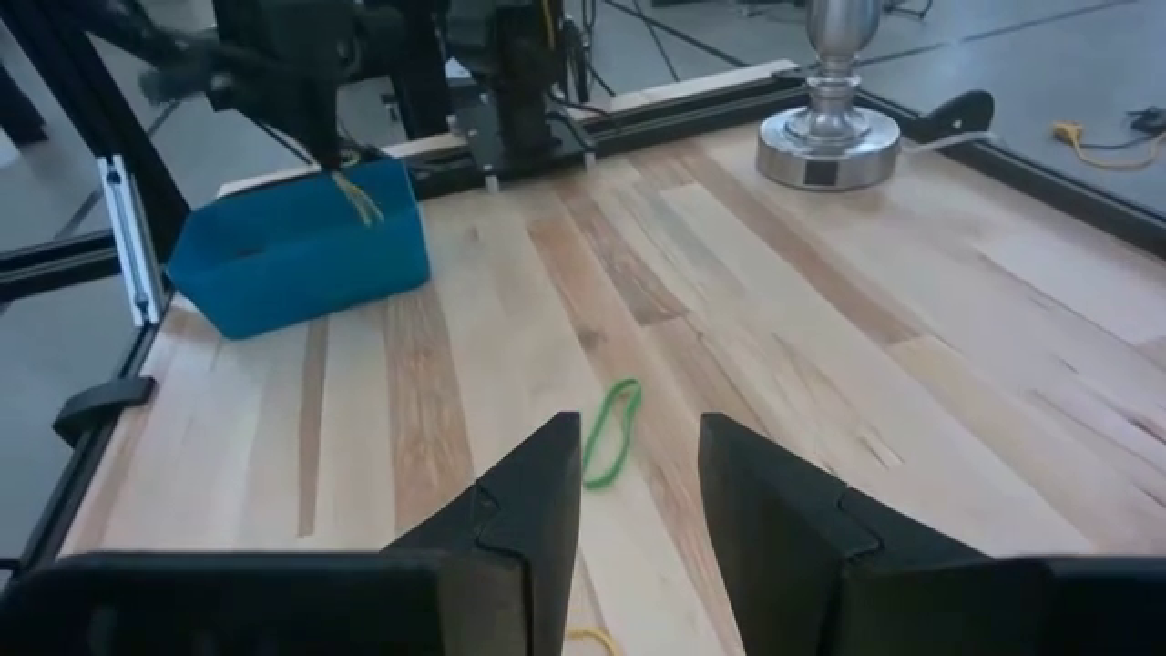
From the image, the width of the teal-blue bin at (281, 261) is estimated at eighteen centimetres.
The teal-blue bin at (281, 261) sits forty-three centimetres from the camera.
